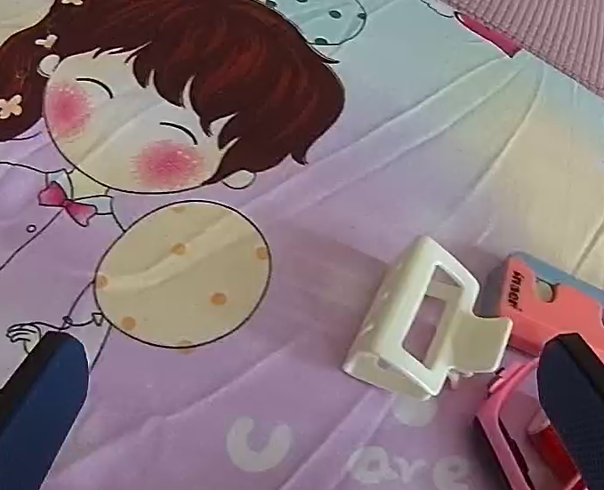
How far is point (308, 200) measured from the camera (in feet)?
0.749

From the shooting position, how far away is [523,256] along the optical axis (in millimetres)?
217

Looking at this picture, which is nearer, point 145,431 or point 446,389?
point 145,431

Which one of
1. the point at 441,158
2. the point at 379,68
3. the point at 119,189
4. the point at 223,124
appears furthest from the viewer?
the point at 379,68

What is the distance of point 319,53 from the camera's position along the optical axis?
27.8cm

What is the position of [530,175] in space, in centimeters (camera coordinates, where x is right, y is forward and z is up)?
(12.0, 26.7, 3.4)

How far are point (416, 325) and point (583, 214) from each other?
4.81 inches

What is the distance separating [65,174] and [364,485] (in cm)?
16.8

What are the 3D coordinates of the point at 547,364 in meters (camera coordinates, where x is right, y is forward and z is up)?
(0.052, 0.106, -0.026)

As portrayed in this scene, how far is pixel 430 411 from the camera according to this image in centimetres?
19.8

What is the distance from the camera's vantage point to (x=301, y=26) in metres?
0.285

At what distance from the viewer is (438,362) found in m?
0.184

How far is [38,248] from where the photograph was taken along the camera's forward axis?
194mm

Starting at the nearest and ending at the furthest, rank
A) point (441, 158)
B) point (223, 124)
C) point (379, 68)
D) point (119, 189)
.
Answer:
point (119, 189) → point (223, 124) → point (441, 158) → point (379, 68)

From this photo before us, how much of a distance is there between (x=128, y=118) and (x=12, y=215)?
6.7 cm

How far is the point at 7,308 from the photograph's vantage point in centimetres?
17.8

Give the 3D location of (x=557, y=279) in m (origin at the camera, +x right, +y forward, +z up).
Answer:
(0.109, 0.217, -0.017)

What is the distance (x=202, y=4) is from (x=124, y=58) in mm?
62

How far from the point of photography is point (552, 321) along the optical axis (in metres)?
0.204

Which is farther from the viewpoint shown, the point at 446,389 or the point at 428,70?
the point at 428,70

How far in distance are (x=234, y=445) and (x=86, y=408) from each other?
5.1 cm

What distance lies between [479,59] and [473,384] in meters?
0.203
